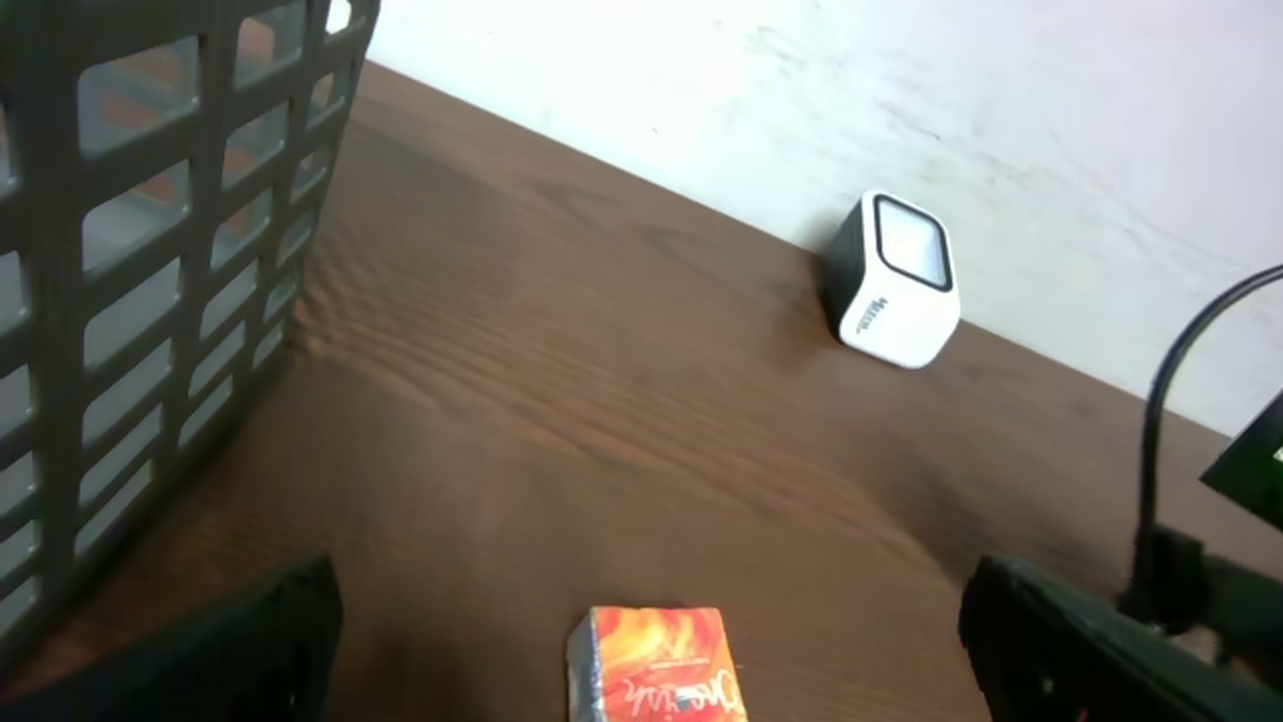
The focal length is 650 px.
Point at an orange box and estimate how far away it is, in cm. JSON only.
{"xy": [648, 654], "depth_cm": 21.6}
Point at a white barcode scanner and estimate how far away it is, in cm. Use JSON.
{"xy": [893, 307], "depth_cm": 47.8}
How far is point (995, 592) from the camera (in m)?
0.085
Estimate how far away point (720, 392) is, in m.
0.392
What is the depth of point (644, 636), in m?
0.220
